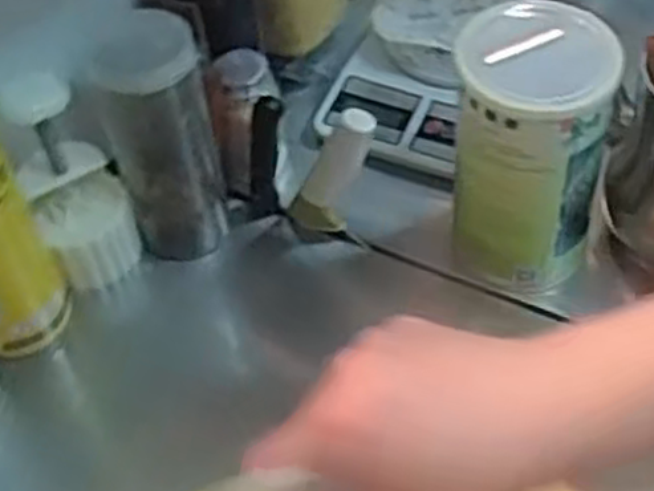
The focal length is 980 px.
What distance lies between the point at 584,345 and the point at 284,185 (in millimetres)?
507

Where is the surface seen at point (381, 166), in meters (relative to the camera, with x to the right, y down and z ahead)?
(0.045, -0.065, 0.804)

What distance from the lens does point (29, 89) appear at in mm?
624

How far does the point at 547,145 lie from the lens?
0.599 metres

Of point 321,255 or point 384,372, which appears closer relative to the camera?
point 384,372

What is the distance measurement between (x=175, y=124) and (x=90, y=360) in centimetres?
22.3

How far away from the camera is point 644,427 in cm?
35.4

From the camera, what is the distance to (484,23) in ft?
2.068

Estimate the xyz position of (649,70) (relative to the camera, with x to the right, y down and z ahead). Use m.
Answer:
(0.201, -0.108, 0.588)

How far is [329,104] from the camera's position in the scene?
0.814 metres

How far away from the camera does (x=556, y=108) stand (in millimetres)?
579

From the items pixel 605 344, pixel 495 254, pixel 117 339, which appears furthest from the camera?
pixel 117 339

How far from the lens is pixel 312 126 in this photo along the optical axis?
2.674ft

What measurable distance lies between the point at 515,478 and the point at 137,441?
0.529 metres

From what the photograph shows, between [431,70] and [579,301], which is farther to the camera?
[431,70]

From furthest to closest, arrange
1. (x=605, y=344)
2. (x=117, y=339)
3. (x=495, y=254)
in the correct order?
1. (x=117, y=339)
2. (x=495, y=254)
3. (x=605, y=344)

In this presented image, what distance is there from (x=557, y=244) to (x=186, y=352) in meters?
0.321

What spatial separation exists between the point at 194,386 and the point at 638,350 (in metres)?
0.546

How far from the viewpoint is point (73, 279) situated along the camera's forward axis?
2.410ft

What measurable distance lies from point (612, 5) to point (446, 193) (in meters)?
0.284

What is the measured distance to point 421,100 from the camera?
814 mm

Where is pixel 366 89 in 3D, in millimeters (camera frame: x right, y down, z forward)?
(34, -132, 824)
